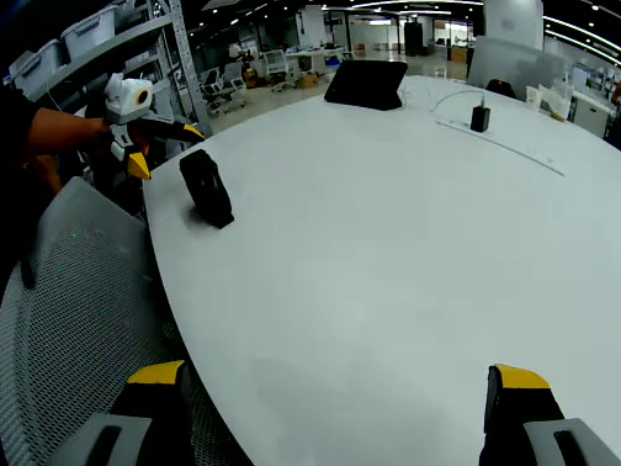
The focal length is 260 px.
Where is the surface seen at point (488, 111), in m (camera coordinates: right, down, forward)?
(0.363, -0.260, 0.409)

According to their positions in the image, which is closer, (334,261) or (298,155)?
(334,261)

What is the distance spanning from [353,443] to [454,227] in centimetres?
23.1

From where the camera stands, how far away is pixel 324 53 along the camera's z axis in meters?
3.728

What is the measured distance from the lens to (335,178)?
0.356 meters

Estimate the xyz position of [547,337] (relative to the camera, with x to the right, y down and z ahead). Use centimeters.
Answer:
(19.9, 8.9, 13.9)

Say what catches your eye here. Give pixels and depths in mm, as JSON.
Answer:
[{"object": "distant tape measure", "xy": [207, 186], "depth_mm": 308}]

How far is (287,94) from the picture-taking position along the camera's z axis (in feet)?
10.636

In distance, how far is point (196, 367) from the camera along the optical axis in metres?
0.182

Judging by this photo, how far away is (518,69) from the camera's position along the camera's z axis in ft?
2.223

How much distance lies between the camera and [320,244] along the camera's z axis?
265mm

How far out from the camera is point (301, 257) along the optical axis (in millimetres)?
257

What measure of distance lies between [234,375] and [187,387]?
9.5cm

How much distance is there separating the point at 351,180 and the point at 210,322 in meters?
0.248

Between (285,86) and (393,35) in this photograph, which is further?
(393,35)

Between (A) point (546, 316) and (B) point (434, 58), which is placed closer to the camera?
(A) point (546, 316)

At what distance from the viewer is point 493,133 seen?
0.429 metres

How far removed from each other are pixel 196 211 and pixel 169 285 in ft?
0.431
